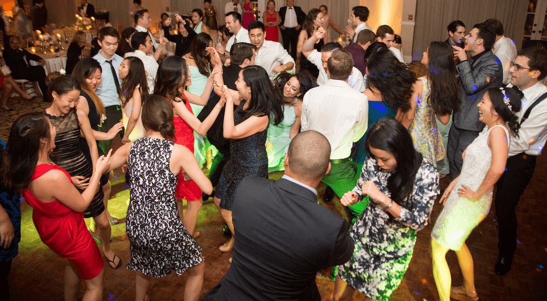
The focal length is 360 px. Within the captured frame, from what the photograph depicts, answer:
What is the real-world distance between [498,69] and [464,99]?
0.33 metres

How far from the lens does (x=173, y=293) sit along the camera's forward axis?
2398mm

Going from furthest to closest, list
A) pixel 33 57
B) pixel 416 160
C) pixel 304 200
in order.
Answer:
pixel 33 57 → pixel 416 160 → pixel 304 200

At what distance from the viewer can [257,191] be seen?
1.36 meters

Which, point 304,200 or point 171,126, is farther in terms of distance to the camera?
point 171,126

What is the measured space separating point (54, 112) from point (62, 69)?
17.2 ft

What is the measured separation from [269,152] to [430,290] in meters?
1.89

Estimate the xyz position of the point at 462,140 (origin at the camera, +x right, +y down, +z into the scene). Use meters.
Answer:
(1.54, -0.08, 2.96)

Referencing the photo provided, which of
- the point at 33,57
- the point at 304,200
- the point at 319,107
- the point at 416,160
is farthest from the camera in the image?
the point at 33,57

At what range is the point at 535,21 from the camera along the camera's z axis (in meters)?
8.13

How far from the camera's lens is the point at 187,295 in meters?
2.02

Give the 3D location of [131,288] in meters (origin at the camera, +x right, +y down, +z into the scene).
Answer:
(-0.96, 0.93, 2.45)

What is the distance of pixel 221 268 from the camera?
8.66ft

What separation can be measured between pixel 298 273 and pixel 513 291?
192 centimetres

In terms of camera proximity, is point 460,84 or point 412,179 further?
point 460,84

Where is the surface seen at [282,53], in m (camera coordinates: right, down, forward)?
(0.11, -1.17, 4.36)

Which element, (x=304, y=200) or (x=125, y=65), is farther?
(x=125, y=65)

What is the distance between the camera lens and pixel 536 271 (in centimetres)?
256

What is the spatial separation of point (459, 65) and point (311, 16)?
113 inches

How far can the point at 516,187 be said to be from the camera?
2.40 meters

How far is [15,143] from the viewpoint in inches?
66.2

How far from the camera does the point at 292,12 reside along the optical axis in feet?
28.3

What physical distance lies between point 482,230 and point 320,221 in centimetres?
244
